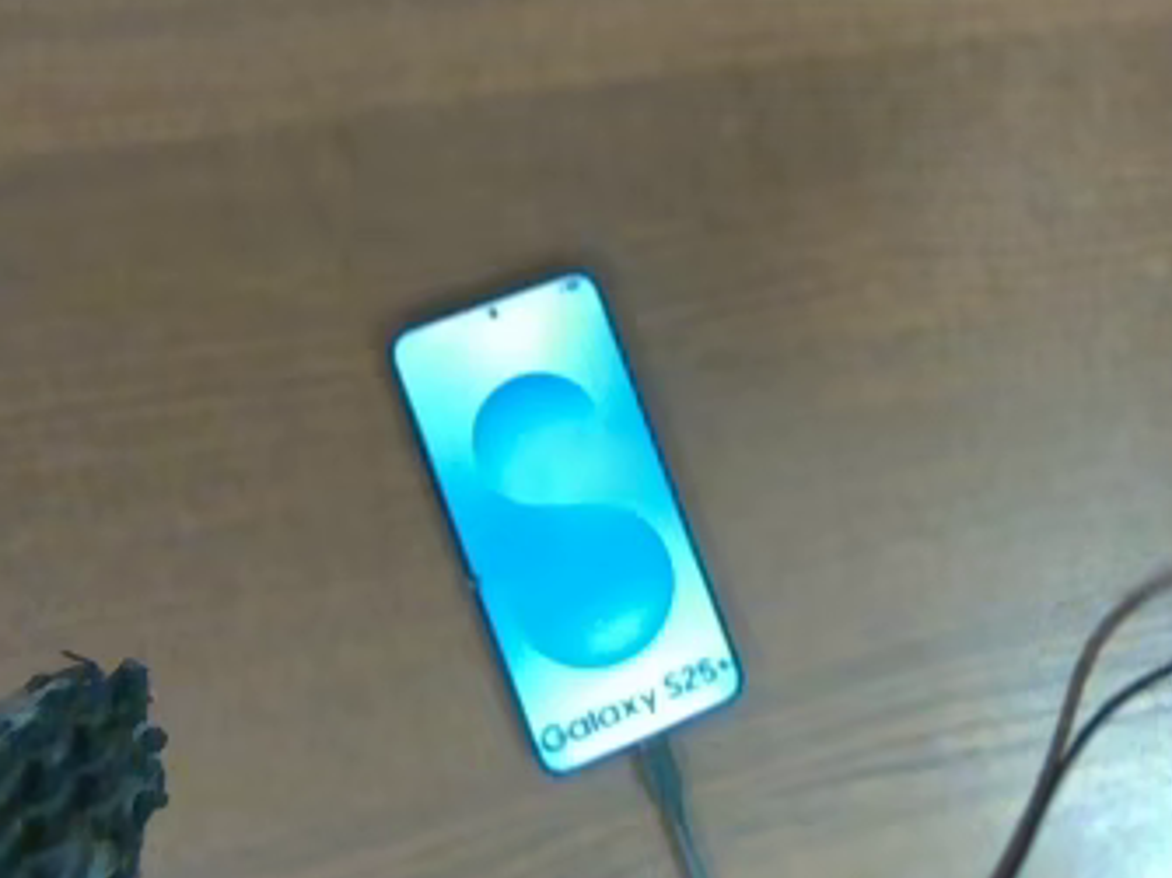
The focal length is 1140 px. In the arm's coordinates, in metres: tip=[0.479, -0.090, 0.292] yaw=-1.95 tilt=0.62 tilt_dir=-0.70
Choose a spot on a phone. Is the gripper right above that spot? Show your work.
Phone: pixel (558, 491)
Where the gripper would land: (493, 547)
Gap right in the picture ≈ 0.020 m
Gap up in the picture ≈ 0.019 m
Picture right, in the arm's axes = (cos(yaw), sin(yaw)) = (cos(-1.95), sin(-1.95)) = (-0.370, -0.929)
Picture up, in the arm's axes = (-sin(yaw), cos(yaw)) = (0.929, -0.370)
Move = gap right × picture right + gap up × picture up = 0.020 × (-0.370, -0.929) + 0.019 × (0.929, -0.370) = (0.010, -0.026) m
Goal = tip + move = (0.479, -0.090) + (0.010, -0.026) = (0.489, -0.116) m
Distance to move = √(0.010² + (-0.026)²) = 0.028 m
Lined up (within 0.02 m)? 0.028 ≥ 0.02, so no
